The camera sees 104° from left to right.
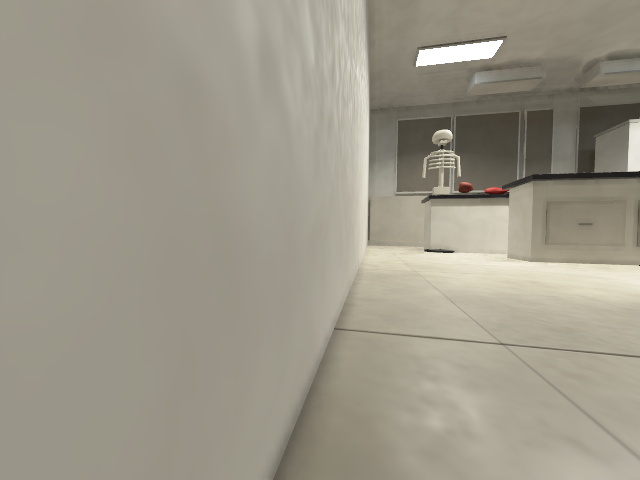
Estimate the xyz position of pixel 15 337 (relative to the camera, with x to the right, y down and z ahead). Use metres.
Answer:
(-0.082, 0.026, 0.068)

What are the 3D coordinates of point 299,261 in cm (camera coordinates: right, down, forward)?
(-2.7, 2.9, 33.4)

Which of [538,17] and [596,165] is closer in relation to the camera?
[538,17]

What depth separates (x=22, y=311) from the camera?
69mm

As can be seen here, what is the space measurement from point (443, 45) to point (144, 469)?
5.400m

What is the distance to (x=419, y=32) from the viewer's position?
12.319 ft

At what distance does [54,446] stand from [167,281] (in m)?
0.061

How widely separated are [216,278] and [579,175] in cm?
347.2

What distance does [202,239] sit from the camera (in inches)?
5.57

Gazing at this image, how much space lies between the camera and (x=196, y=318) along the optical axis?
13.8cm

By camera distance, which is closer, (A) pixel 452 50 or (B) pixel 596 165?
(A) pixel 452 50

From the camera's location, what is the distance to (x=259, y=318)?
21.6cm

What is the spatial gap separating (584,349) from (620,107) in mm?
7604

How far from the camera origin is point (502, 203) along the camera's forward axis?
12.217ft

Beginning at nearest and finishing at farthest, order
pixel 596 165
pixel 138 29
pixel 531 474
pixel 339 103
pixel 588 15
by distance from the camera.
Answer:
pixel 138 29 → pixel 531 474 → pixel 339 103 → pixel 588 15 → pixel 596 165

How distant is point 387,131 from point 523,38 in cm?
268.0

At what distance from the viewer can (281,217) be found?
0.867 ft

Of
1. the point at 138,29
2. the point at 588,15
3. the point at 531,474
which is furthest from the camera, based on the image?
the point at 588,15

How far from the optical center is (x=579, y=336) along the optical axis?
2.100 feet

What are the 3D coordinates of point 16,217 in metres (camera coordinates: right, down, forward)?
(-0.082, -0.006, 0.067)

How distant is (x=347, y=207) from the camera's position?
96.8 centimetres

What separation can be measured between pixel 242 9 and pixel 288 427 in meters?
0.410

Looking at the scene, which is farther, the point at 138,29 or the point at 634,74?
the point at 634,74
